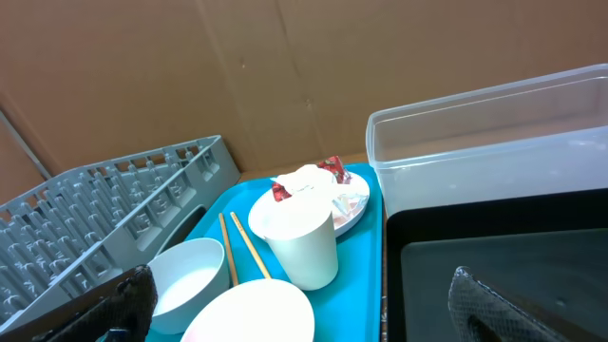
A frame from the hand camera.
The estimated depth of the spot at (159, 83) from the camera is sixty-five centimetres.
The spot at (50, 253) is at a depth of fifty-six centimetres.
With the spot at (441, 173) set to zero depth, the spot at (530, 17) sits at fourteen centimetres.
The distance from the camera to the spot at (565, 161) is thirty centimetres.
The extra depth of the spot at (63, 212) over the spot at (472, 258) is forty-one centimetres.
